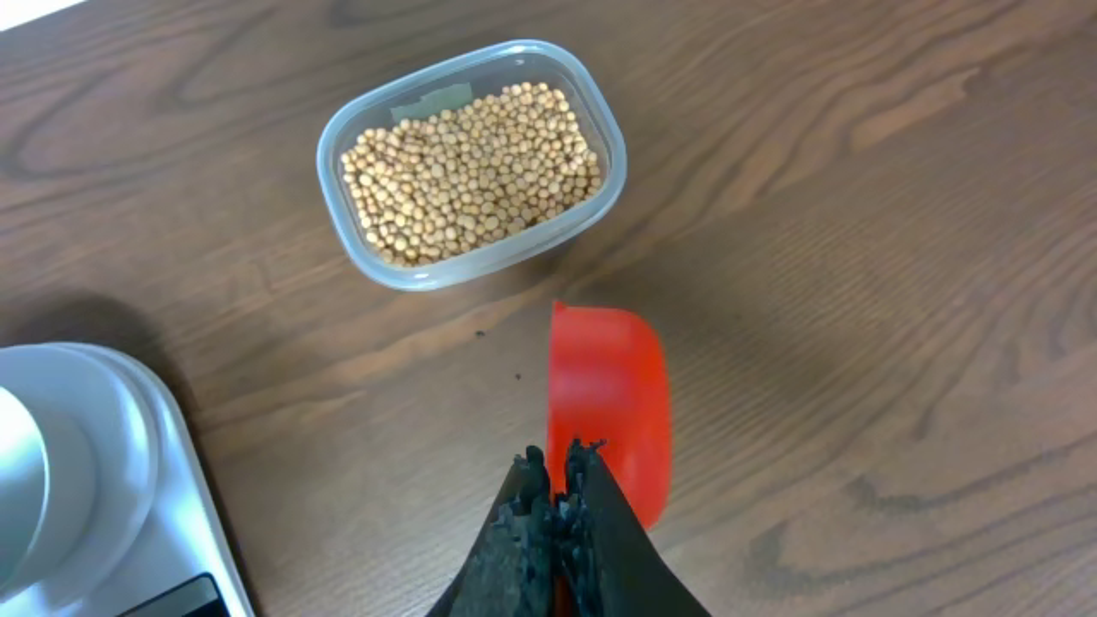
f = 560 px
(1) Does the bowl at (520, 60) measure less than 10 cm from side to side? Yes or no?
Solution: no
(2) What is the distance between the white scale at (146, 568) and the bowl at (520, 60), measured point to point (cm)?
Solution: 34.4
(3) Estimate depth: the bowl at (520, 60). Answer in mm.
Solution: 319
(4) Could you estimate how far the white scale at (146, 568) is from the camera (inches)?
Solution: 11.5
